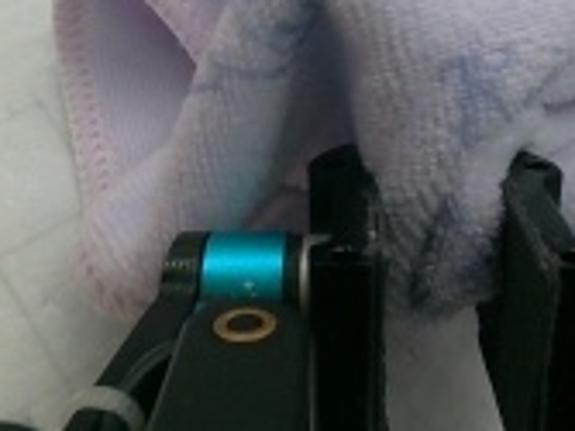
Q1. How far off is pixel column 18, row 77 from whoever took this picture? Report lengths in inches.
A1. That's 5.5in.

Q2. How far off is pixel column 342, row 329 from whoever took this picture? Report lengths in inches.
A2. That's 3.1in.

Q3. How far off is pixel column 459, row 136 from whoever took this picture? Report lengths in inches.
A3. That's 3.4in.

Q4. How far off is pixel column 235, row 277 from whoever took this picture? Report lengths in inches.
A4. That's 3.2in.

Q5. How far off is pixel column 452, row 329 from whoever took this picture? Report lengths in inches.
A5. That's 4.0in.

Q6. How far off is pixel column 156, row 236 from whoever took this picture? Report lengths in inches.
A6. That's 3.8in.

